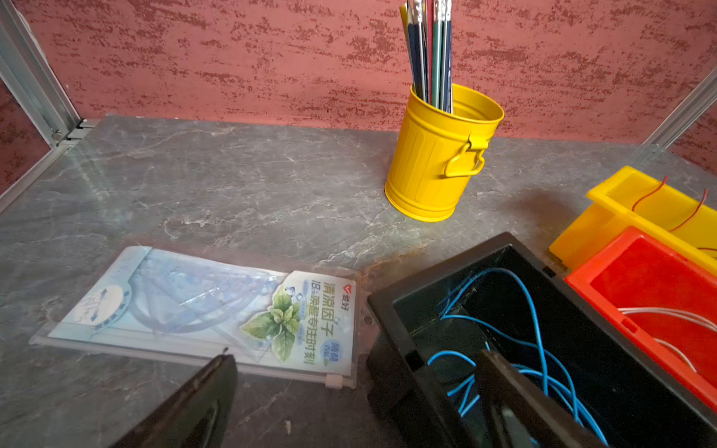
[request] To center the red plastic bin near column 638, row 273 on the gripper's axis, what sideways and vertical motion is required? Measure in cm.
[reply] right 23.7, down 4.2
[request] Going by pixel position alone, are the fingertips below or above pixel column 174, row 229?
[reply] below
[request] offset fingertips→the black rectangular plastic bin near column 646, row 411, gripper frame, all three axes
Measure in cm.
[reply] right 14.6, down 4.9, forward 1.0
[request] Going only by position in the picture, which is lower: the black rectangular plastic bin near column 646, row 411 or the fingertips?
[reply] the black rectangular plastic bin near column 646, row 411
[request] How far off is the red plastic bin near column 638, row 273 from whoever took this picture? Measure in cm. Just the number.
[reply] 21.0
